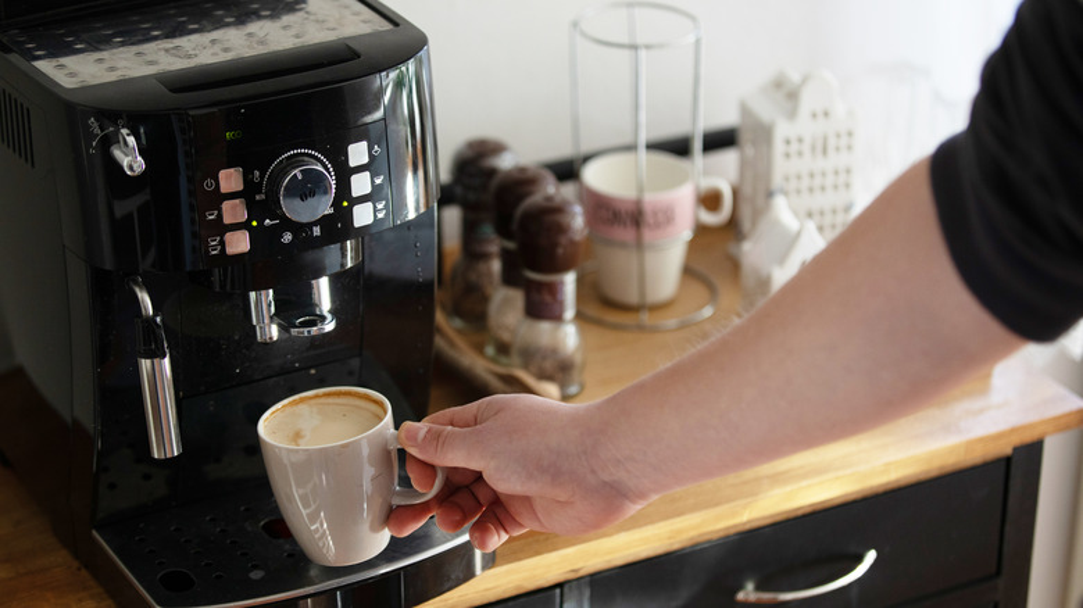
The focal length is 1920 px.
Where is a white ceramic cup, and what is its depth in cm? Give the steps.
Location: (336, 472)
Edges: (313, 390), (361, 561)
Size in the image = √((361 − 313)² + (561 − 390)²) = 178 px
Real size ≈ 10.2 cm
Depth = focal length × real size ÷ size in the image = 1920 × 10.2 ÷ 178 = 110.0 cm
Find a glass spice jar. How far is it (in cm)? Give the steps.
Location: (550, 290)
Edges: (549, 192), (563, 397)
Size in the image = √((563 − 549)² + (397 − 192)²) = 205 px
Real size ≈ 14.3 cm
Depth = focal length × real size ÷ size in the image = 1920 × 14.3 ÷ 205 = 133.9 cm
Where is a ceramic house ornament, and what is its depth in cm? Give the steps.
Location: (797, 152)
Edges: (794, 74), (800, 217)
Size in the image = √((800 − 794)² + (217 − 74)²) = 143 px
Real size ≈ 11.2 cm
Depth = focal length × real size ÷ size in the image = 1920 × 11.2 ÷ 143 = 150.4 cm
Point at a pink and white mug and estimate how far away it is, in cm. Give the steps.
Location: (651, 222)
Edges: (626, 306), (661, 152)
Size in the image = √((661 − 626)² + (306 − 152)²) = 158 px
Real size ≈ 12.2 cm
Depth = focal length × real size ÷ size in the image = 1920 × 12.2 ÷ 158 = 148.3 cm
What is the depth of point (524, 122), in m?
1.595
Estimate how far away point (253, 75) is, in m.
1.077
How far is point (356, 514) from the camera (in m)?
1.102
